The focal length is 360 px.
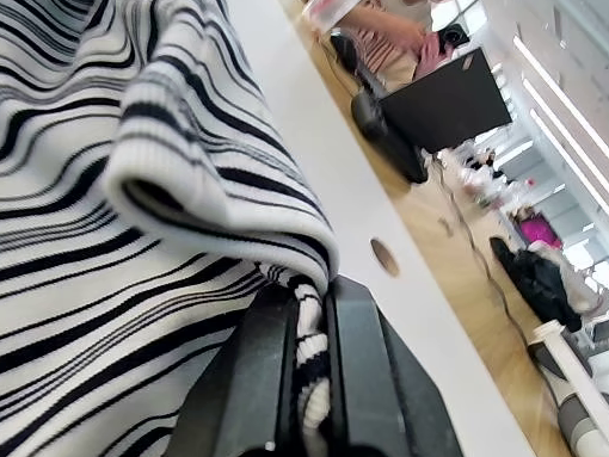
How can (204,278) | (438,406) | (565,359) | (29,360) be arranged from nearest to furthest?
1. (438,406)
2. (29,360)
3. (204,278)
4. (565,359)

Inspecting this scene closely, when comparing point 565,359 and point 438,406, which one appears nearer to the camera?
point 438,406

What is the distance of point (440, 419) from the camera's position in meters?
0.057

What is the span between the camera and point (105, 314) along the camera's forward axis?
91 millimetres

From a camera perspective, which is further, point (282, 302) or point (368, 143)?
point (368, 143)

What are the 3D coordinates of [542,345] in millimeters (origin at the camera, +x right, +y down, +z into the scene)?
(415, 203, 602)

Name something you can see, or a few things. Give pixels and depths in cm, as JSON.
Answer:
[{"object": "T-shirt", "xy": [47, 253], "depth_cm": 9.7}]

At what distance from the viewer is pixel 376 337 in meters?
0.065

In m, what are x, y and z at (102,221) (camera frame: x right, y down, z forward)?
(-0.058, -0.002, 0.107)

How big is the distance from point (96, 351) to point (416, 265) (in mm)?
381

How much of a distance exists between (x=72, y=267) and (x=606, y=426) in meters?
0.620

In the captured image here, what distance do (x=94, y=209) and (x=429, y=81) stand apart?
0.839m

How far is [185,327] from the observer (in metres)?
0.095

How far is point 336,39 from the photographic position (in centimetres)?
82.7

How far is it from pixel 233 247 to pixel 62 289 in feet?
0.167

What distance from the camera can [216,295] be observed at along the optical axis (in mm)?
104

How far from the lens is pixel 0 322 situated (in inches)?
3.27

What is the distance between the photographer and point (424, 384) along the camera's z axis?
2.38 inches
